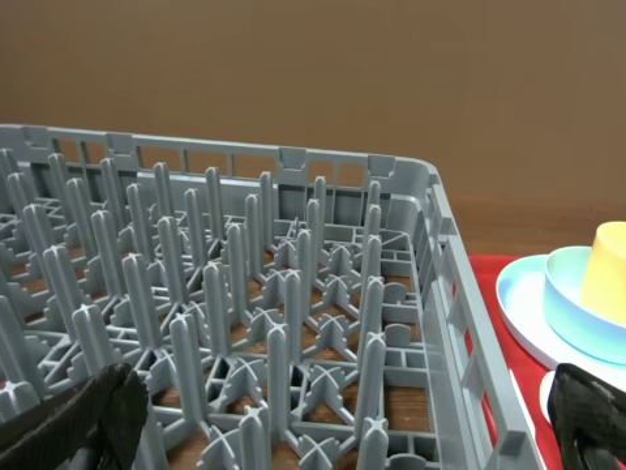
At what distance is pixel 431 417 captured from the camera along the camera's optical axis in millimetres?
278

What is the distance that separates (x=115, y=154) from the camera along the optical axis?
48.4cm

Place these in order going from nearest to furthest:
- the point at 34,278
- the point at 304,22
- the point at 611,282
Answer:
the point at 611,282, the point at 34,278, the point at 304,22

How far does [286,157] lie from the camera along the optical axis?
0.457 m

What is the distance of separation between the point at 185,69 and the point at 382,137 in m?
0.272

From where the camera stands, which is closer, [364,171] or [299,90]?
[364,171]

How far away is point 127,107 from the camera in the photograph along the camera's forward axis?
59.1cm

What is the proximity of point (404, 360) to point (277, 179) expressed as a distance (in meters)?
0.245

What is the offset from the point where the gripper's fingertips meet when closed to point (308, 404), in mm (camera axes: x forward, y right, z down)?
(178, -9, 75)

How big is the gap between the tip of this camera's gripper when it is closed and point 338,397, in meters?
0.193

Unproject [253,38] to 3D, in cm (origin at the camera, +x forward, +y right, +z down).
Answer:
(53.0, -7.3, -24.3)

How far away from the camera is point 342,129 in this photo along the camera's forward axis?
58.1 cm

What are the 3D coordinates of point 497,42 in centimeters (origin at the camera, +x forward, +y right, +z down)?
(50.5, 22.9, -23.9)

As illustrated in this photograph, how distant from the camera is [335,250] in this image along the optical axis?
40.2 cm

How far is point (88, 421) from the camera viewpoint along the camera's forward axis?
0.261 ft

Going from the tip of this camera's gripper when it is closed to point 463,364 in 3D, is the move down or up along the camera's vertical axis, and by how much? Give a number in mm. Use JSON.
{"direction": "down", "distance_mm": 42}

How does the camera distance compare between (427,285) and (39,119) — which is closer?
(427,285)

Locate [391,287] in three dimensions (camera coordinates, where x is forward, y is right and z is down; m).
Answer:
(0.368, 0.070, 0.046)

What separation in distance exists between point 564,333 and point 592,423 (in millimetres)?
304

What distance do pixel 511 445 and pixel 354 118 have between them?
18.70 inches

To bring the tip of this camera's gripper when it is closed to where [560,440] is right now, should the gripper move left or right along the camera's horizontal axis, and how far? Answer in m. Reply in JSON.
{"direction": "right", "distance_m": 0.046}

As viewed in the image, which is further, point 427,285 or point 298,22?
point 298,22

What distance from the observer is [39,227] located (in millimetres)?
362

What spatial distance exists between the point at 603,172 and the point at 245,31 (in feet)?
1.740

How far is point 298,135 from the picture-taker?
59.1 cm

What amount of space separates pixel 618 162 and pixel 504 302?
0.368 metres

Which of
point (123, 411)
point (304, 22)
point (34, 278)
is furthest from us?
point (304, 22)
